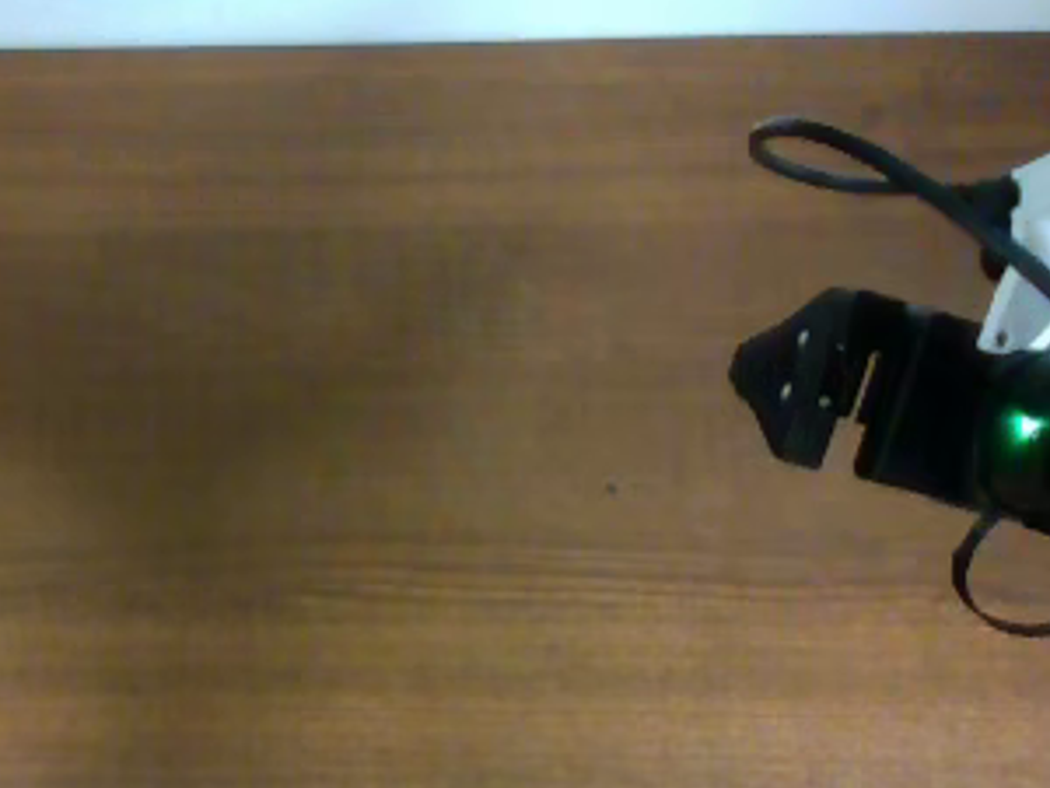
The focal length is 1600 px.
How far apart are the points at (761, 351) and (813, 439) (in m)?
0.060
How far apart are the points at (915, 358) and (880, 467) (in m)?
0.041
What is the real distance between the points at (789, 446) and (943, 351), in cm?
6.3
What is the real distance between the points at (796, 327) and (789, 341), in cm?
1.1
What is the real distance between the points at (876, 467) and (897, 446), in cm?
1.1
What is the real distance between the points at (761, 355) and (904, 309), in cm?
7.1
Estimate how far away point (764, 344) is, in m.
0.645
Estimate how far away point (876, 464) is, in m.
0.582
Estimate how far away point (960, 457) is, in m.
0.582
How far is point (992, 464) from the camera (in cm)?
56.9
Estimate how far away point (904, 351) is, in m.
0.580
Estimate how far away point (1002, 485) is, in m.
0.569
